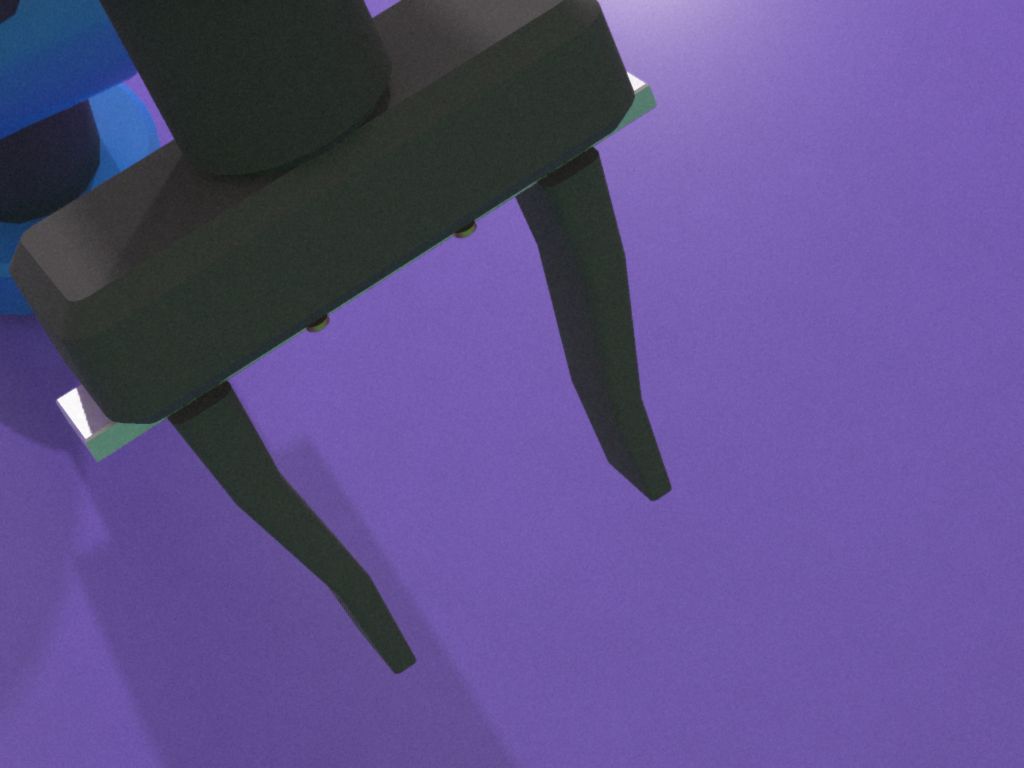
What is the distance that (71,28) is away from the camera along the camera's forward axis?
0.92 metres

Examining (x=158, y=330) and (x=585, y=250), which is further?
(x=585, y=250)

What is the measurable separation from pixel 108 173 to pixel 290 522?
0.55 m

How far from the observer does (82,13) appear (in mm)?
919

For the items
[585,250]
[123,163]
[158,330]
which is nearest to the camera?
[158,330]

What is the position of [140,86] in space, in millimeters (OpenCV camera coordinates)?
(-165, -132, 1081)

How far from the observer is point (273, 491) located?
1.583 ft

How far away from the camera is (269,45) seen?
0.43 m

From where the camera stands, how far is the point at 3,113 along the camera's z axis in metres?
0.93

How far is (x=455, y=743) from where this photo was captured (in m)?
0.90

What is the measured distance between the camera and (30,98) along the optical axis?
928mm

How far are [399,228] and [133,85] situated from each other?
0.65 metres

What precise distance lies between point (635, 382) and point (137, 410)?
0.12 m

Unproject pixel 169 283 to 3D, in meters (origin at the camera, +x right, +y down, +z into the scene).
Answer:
(-0.062, -0.018, 0.442)

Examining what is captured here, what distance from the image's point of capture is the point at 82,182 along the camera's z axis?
3.285 ft

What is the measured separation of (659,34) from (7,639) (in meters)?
0.39

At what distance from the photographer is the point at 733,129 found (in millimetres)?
1052

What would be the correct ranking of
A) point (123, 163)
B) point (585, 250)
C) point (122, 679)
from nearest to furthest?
1. point (585, 250)
2. point (122, 679)
3. point (123, 163)

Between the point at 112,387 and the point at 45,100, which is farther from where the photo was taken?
the point at 45,100

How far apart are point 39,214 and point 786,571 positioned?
33.6 centimetres

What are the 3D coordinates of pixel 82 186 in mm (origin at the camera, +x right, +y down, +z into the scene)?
(-177, -81, 1003)

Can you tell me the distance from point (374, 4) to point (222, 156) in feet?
2.19

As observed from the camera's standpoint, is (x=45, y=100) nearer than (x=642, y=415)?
No
